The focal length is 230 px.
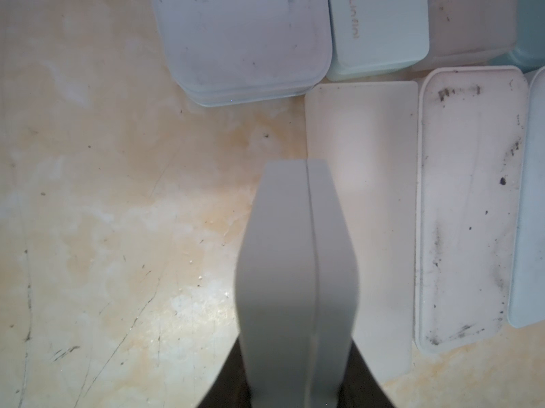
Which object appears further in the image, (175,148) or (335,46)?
(175,148)

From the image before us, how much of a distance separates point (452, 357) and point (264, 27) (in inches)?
12.10

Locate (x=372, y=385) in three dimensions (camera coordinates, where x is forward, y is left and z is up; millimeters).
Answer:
(60, -27, -46)

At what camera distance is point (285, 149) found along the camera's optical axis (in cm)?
16.0

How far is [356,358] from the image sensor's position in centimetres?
7.0

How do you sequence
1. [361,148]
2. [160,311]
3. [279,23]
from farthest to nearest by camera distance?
[160,311] → [361,148] → [279,23]

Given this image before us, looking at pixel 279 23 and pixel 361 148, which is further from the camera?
pixel 361 148

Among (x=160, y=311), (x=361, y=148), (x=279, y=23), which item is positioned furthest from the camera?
(x=160, y=311)

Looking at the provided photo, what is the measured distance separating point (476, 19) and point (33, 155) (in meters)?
0.29

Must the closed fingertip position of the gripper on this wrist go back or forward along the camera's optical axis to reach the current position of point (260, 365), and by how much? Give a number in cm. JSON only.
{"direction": "back", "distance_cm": 3.6}

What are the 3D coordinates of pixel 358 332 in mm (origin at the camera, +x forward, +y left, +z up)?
(165, -64, -88)

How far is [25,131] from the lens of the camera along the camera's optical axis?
139 mm

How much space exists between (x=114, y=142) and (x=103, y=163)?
0.043ft

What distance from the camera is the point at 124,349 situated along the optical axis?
0.17 meters

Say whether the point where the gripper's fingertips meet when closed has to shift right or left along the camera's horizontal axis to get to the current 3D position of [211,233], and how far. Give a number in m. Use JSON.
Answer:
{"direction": "left", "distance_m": 0.050}

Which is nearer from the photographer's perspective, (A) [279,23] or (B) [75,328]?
(A) [279,23]

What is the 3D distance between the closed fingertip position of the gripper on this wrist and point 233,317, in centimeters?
9.1

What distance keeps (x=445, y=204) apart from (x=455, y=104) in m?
0.06

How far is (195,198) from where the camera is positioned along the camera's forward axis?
0.514 feet

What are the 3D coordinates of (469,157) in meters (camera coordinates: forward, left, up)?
(0.149, -0.138, 0.030)

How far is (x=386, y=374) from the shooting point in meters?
0.18

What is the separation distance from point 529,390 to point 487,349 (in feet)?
0.31

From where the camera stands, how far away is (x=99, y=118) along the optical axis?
0.14 metres

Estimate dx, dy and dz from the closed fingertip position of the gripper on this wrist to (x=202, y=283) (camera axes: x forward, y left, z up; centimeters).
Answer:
(7.1, 5.7, -0.3)

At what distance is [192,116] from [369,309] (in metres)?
0.17

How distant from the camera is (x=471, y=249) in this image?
16.1 cm

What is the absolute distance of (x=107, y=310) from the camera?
0.16m
